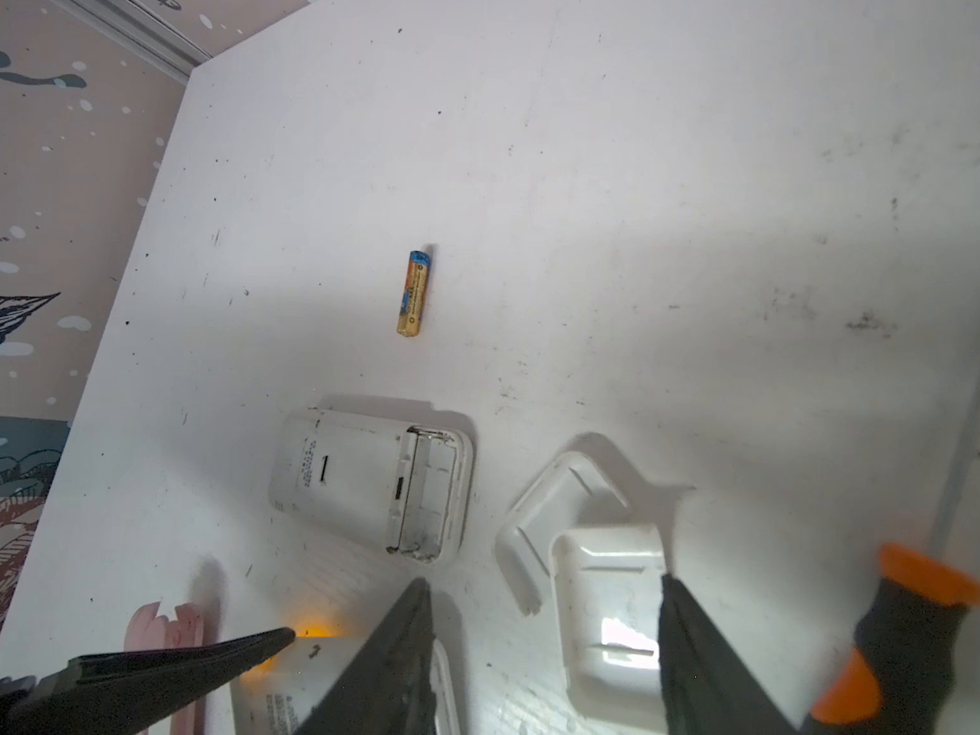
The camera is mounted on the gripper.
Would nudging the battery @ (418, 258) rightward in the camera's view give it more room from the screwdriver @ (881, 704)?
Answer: No
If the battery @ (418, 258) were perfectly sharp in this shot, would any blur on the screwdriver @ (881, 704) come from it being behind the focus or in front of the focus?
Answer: In front of the focus
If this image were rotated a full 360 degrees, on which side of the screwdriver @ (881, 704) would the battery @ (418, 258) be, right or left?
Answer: Left
